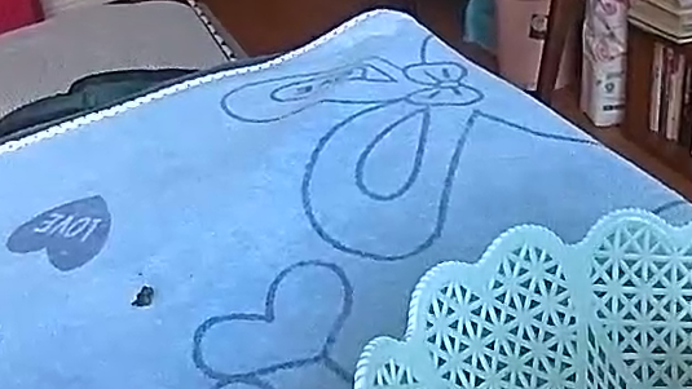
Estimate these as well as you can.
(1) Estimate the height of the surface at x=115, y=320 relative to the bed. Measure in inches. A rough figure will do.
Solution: 0
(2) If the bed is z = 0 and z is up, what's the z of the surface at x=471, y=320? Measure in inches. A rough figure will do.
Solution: 2
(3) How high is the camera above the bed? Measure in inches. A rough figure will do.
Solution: 8
